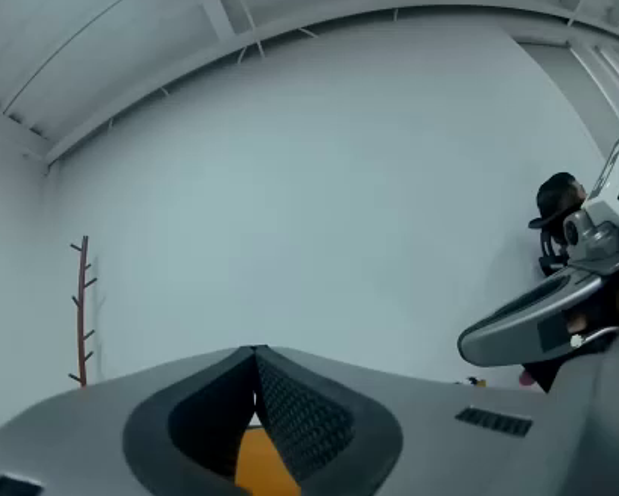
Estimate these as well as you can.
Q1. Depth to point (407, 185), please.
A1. 1039 millimeters

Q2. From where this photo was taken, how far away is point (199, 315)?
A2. 968 millimeters

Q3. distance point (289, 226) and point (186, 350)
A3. 772 millimeters

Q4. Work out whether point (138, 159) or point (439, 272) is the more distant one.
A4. point (138, 159)

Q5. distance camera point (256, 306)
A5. 966 millimeters

